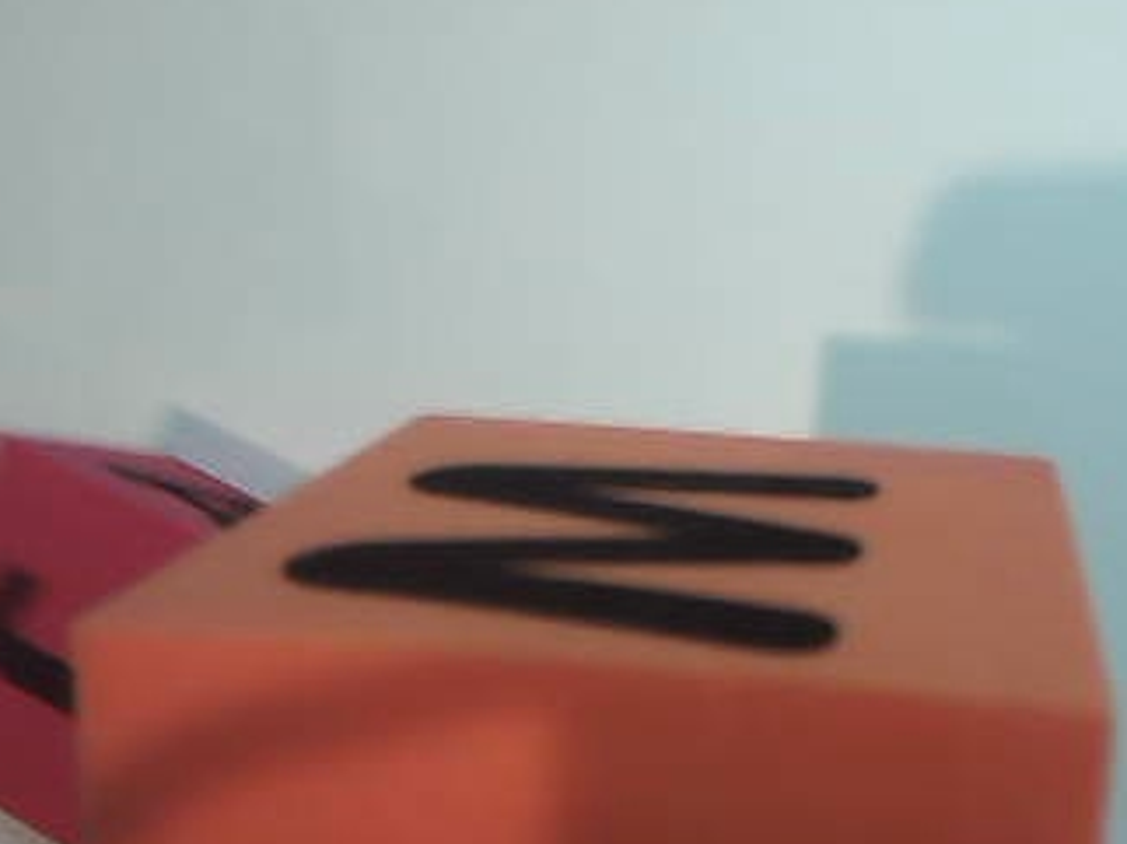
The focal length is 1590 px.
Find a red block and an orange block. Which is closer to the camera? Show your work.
Red block: at (61, 527), depth ≈ 24.8 cm
Orange block: at (589, 810), depth ≈ 7.7 cm
Comparison: 7.7 < 24.8
Answer: orange block
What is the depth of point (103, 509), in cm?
24.7
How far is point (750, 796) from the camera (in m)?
0.077
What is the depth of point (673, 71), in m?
0.289
